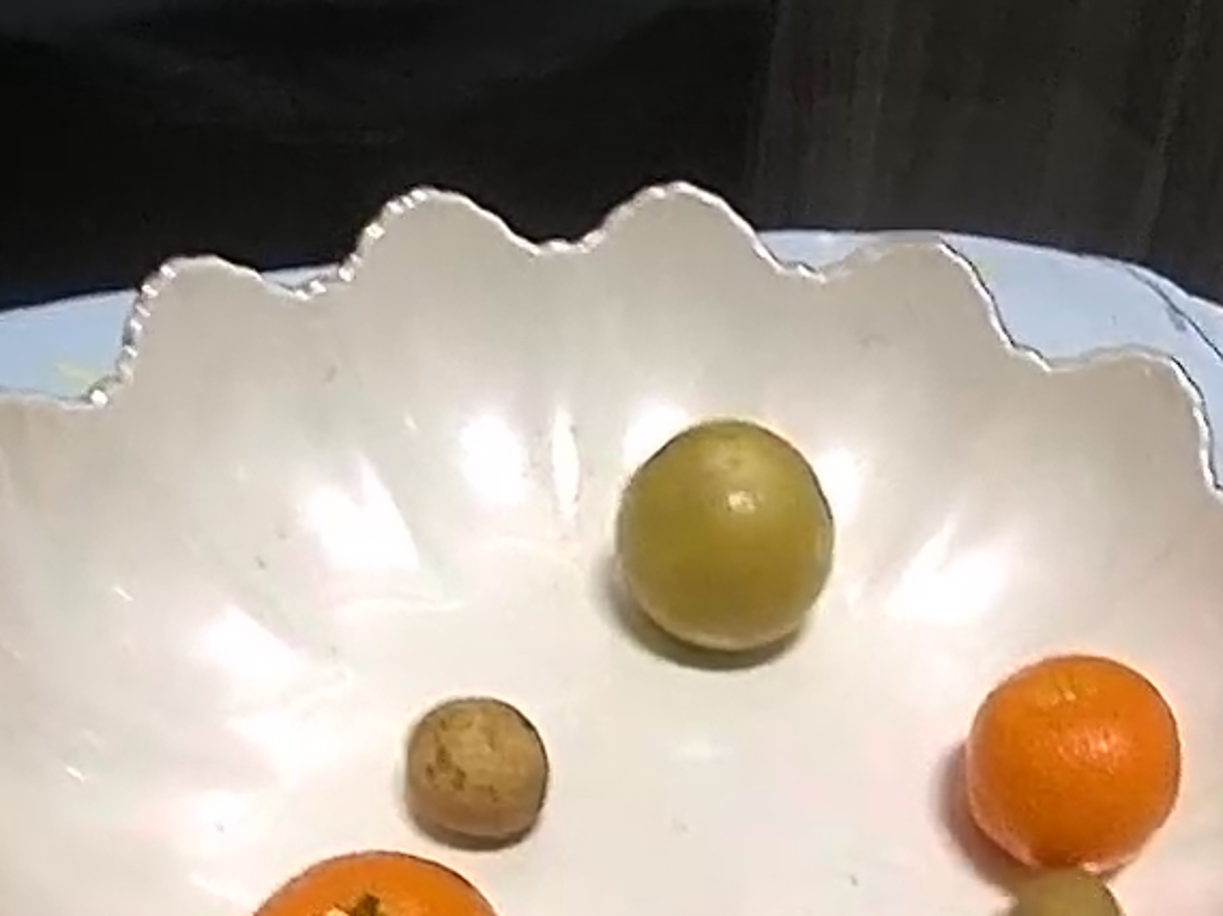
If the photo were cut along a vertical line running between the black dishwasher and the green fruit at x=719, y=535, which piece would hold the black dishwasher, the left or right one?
left
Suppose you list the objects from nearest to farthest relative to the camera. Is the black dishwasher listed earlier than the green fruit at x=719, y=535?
no
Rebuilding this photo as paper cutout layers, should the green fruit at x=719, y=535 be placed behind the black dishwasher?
no
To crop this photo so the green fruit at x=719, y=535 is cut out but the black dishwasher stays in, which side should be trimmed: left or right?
right
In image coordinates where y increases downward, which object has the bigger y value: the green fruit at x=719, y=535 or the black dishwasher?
the green fruit
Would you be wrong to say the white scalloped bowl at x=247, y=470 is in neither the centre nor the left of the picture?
yes
